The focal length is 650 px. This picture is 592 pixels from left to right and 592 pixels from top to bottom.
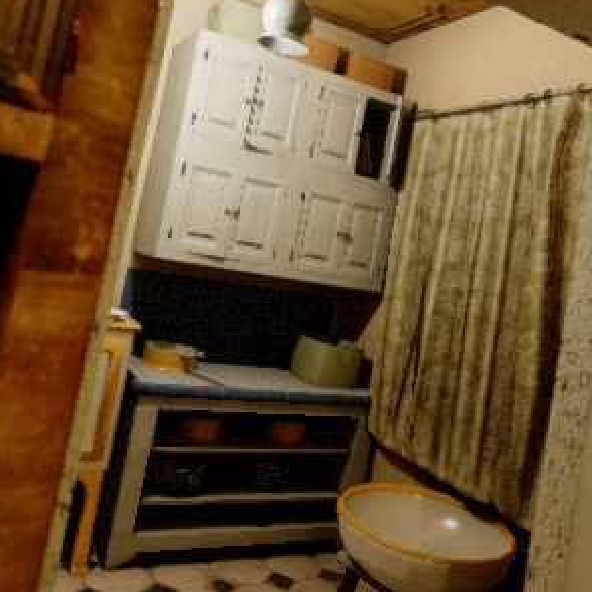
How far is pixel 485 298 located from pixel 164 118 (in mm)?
1863

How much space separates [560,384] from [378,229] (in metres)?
2.13

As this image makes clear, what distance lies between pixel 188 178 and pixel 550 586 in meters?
2.25

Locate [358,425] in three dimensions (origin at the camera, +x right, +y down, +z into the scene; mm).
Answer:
(341, 656, 3524)

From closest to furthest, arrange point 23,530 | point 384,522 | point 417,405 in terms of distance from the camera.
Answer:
point 23,530
point 384,522
point 417,405

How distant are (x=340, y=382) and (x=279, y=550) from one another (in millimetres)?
875

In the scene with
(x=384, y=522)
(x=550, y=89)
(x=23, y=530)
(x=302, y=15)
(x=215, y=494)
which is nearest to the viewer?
(x=23, y=530)

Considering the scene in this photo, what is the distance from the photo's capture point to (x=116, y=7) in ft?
1.34

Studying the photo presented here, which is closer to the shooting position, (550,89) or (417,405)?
(550,89)

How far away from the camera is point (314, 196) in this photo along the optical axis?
3.39 meters

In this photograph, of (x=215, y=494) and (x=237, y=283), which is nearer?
(x=215, y=494)

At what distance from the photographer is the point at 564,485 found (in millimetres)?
1517

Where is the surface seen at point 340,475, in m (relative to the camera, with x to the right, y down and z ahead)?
(0.25, 0.93, 3.62)

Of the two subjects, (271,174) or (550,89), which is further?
(271,174)

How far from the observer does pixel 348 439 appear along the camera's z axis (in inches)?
141

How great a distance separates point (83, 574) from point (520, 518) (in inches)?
71.9

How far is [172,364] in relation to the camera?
3309mm

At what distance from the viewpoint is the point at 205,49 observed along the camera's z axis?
3.02 meters

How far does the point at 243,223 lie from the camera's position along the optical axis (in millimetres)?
3218

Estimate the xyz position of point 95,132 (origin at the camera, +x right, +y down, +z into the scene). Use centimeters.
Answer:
(-13, -11, 42)

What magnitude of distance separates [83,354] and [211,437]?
2.93 m

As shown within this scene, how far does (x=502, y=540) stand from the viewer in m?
2.68

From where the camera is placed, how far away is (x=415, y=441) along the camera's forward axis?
3.08 m
